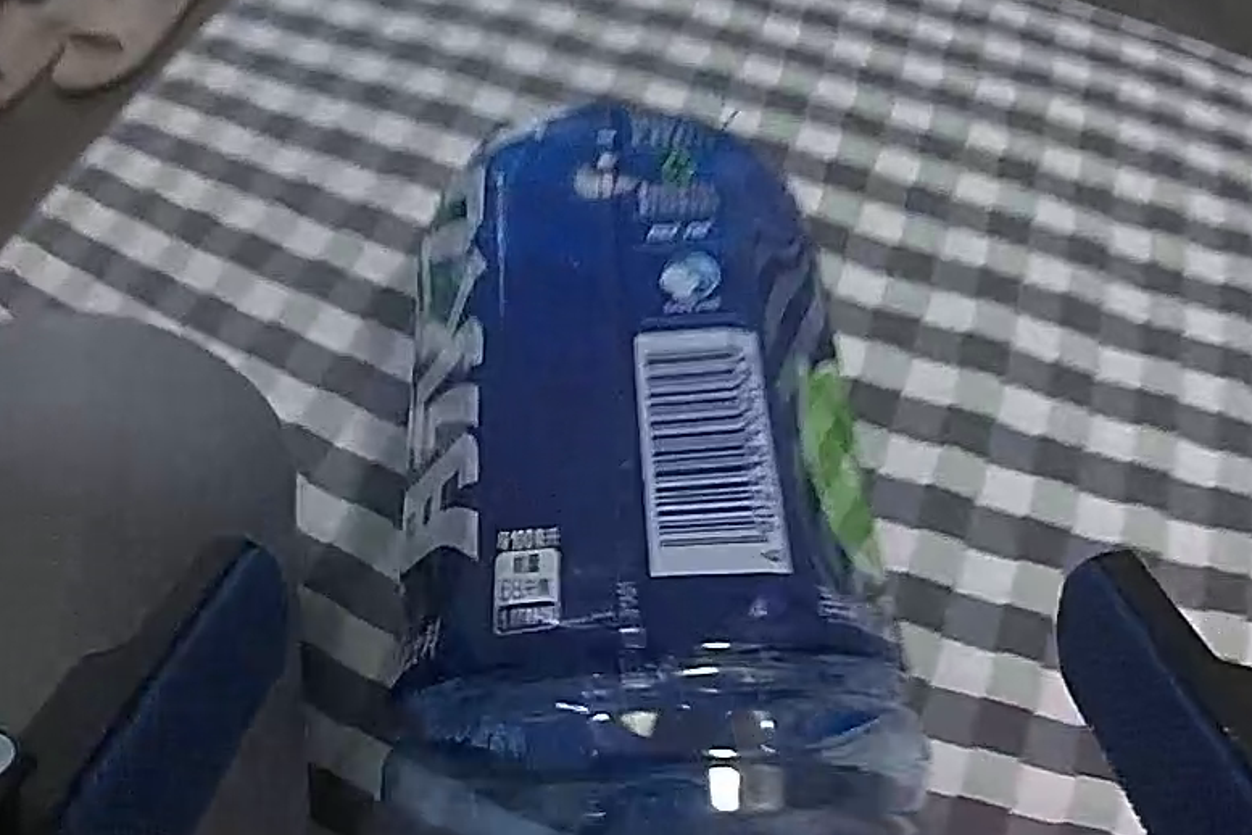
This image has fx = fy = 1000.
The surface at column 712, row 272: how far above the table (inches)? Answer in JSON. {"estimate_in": 2.5}
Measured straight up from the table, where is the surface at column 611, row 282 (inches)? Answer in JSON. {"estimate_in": 2.5}
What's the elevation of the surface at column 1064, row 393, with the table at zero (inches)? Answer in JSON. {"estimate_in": 0.0}
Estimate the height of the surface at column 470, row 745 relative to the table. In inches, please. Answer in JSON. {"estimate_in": 2.3}
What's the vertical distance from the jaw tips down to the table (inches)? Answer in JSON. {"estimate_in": 1.8}
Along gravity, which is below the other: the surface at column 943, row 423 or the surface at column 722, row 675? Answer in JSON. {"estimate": "surface at column 943, row 423"}
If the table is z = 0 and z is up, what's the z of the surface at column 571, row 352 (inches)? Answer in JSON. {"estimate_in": 2.5}
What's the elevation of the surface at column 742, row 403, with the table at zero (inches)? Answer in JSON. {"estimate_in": 2.5}
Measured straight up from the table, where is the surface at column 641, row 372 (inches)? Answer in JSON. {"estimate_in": 2.5}
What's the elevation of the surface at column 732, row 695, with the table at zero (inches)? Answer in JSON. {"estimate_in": 2.5}
